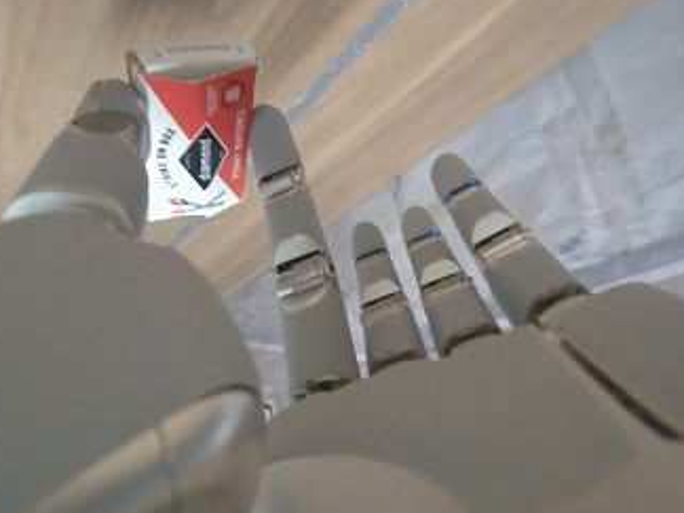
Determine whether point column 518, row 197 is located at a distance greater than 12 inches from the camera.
yes
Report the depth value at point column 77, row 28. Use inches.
It's about 7.7 inches away.
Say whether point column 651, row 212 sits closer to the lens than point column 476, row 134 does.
yes
